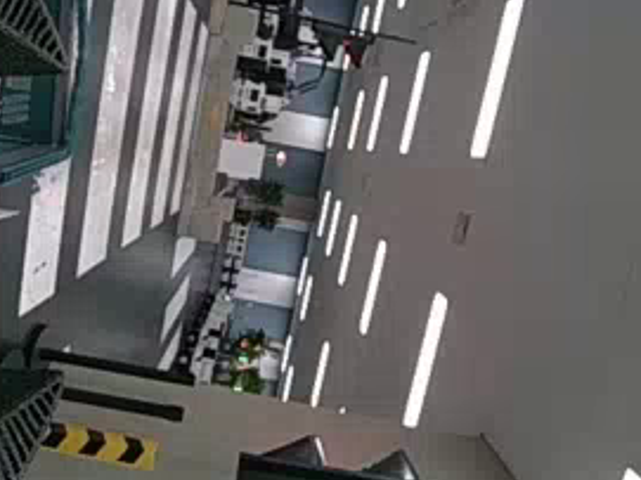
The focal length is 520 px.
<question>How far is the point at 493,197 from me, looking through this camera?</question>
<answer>153.7 in</answer>
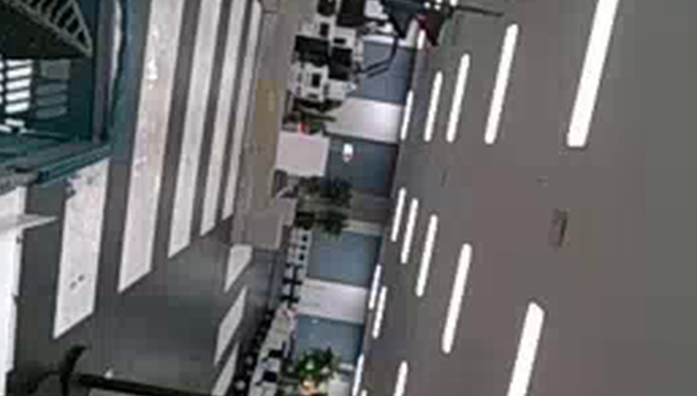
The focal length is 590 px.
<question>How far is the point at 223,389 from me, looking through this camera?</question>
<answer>311.7 in</answer>
